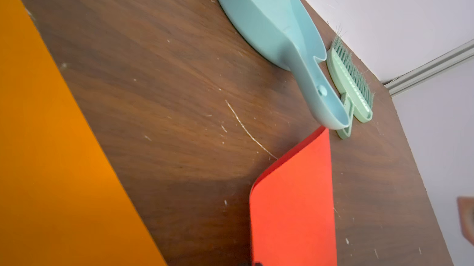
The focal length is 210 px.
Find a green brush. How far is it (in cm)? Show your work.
Pixel: (350, 82)
Edges: (330, 48), (370, 119)
Size in the image = √((370 - 330)² + (119 - 48)²) = 81 px
Actual size ≈ 11.9 cm
Distance = focal length · actual size / size in the image = 210 · 11.9 / 81 = 30.9 cm
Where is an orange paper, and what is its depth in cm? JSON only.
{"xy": [291, 198], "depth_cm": 13.7}
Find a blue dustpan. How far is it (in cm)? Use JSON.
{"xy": [275, 34], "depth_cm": 15.8}
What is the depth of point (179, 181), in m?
0.10
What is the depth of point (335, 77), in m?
0.28
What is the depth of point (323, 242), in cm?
14.4
